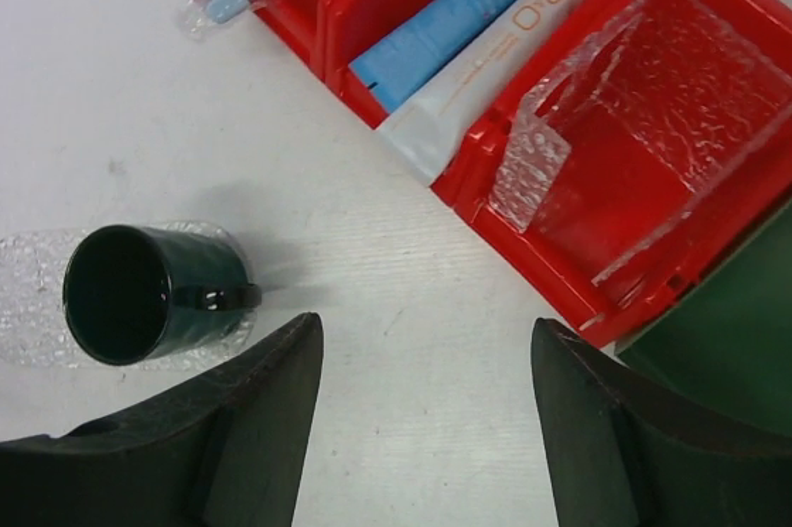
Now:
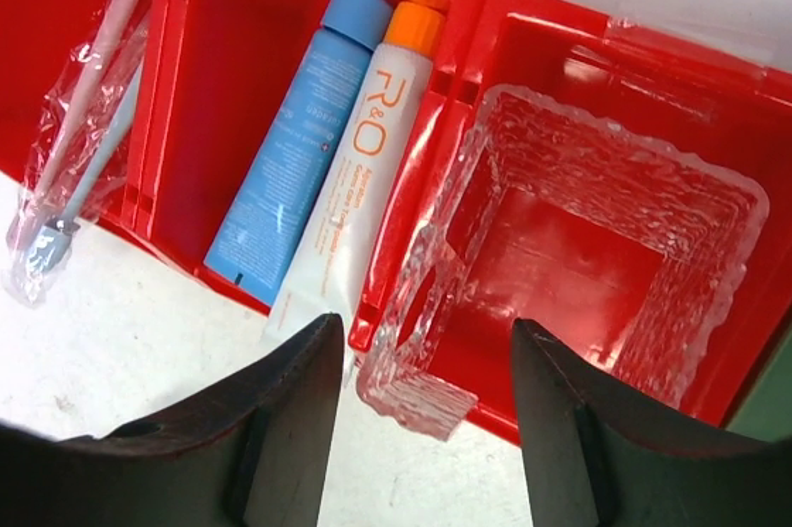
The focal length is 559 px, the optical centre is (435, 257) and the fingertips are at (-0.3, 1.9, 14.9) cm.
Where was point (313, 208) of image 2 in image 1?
[456, 55]
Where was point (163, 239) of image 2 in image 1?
[341, 24]
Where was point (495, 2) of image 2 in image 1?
out of view
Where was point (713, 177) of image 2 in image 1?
[776, 75]
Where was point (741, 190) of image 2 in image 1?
[790, 88]
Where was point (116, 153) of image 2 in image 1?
out of view
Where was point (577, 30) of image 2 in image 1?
out of view
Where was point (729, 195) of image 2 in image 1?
[778, 95]
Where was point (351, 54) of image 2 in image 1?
out of view
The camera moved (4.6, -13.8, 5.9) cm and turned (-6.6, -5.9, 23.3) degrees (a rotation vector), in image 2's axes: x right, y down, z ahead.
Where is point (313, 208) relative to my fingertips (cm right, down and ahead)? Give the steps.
Match in image 1: (456, 55)
Lens distortion: small
Corrected for the turn = (456, 55) rotated by (6.6, 5.9, -23.3) degrees = (415, -23)
Shift in y = -23 − 208 = -231 px
Pixels from centre = -23 − 257 = -280 px
Depth = (focal length × move down − pixels from centre × move ahead) / shift = (559 × (-13.8) − (-280) × 5.9) / (-231) = (-7714.2 − (-1652)) / (-231) = -6062.2 / (-231) = 26.2 cm
Right of the camera = (x − centre x) × depth / focal length = (313 − 435) × 26.2 / 559 = -5.7 cm
Down from the camera = (y − centre y) × depth / focal length = (208 − 257) × 26.2 / 559 = -2.3 cm
Offset = (right, down, depth) − fingertips = (-5.7, -2.3, 26.2) − (-0.3, 1.9, 14.9) = (-5.4, -4.2, 11.3) cm
Between the fingers? no
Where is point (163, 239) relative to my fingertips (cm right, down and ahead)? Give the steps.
Match in image 1: (341, 24)
Lens distortion: small
Corrected for the turn = (341, 24) rotated by (6.6, 5.9, -23.3) degrees = (295, 0)
Shift in y = 0 − 239 = -239 px
Pixels from centre = 0 − 257 = -257 px
Depth = (focal length × move down − pixels from centre × move ahead) / shift = (559 × (-13.8) − (-257) × 5.9) / (-239) = (-7714.2 − (-1516.3)) / (-239) = -6197.9 / (-239) = 25.9 cm
Right of the camera = (x − centre x) × depth / focal length = (163 − 435) × 25.9 / 559 = -12.6 cm
Down from the camera = (y − centre y) × depth / focal length = (239 − 257) × 25.9 / 559 = -0.8 cm
Offset = (right, down, depth) − fingertips = (-12.6, -0.8, 25.9) − (-0.3, 1.9, 14.9) = (-12.3, -2.7, 11.0) cm
Between the fingers? no
